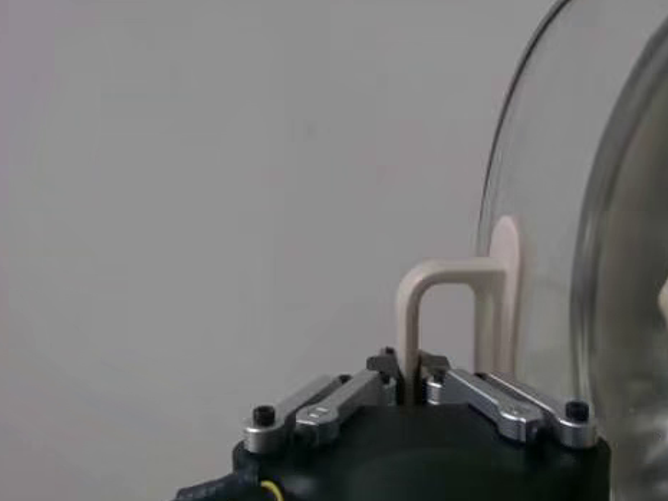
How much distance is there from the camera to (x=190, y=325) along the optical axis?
1.768 feet

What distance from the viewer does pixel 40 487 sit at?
1.871 ft

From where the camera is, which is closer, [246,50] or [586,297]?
[586,297]

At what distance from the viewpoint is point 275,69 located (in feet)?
1.702

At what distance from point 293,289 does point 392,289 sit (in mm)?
107

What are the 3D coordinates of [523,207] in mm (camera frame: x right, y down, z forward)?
(204, -46, 490)

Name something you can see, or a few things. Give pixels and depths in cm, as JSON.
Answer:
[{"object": "cover", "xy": [535, 183], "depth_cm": 48.6}]

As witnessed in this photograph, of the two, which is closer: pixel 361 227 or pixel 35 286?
pixel 361 227

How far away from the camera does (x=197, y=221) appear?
53.6 cm

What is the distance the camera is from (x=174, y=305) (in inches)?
21.34

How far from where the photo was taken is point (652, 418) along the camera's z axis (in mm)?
291

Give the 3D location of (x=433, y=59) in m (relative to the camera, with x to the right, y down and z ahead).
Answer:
(0.105, -0.202, 0.490)

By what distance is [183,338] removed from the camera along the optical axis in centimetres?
54.0

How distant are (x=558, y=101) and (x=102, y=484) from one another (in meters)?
0.657

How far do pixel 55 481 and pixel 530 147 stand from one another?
0.651 m

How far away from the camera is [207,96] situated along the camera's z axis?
532 millimetres

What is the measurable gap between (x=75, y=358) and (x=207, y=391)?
0.520ft
